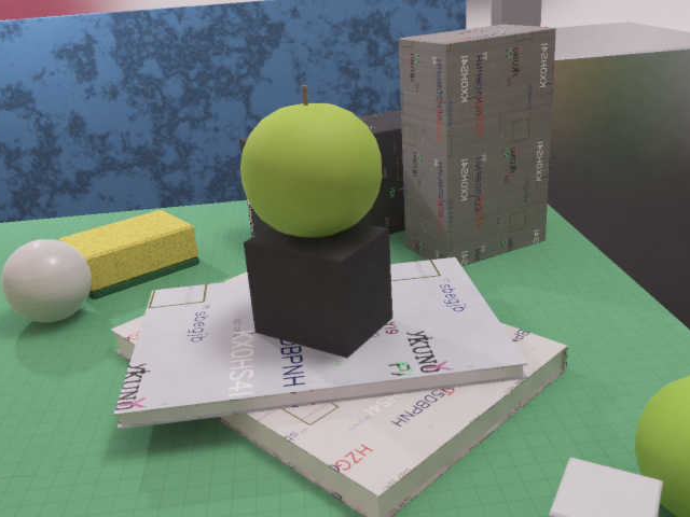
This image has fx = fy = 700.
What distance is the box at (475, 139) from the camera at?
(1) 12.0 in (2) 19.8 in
2
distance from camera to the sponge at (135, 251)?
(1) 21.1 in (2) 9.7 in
1
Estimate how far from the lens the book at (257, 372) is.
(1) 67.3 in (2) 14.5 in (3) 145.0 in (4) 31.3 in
2
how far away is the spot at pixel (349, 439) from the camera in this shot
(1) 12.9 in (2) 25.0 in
1
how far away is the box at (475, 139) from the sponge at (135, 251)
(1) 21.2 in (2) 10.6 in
2
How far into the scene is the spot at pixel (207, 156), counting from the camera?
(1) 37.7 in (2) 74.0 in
1
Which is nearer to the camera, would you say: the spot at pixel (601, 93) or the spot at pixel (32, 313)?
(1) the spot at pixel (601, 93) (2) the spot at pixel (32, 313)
2
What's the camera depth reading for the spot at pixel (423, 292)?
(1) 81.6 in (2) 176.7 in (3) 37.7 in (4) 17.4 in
4
